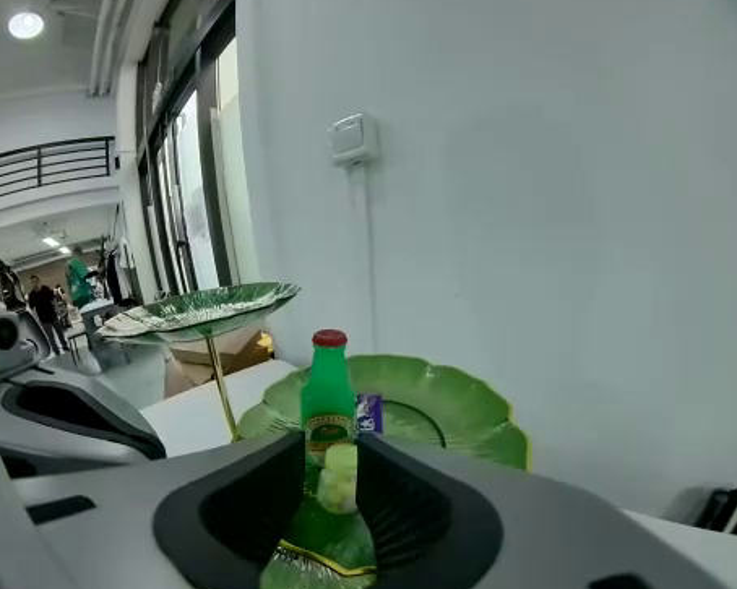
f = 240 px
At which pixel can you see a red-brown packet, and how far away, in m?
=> No red-brown packet visible.
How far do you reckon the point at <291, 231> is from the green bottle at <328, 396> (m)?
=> 0.53 meters.
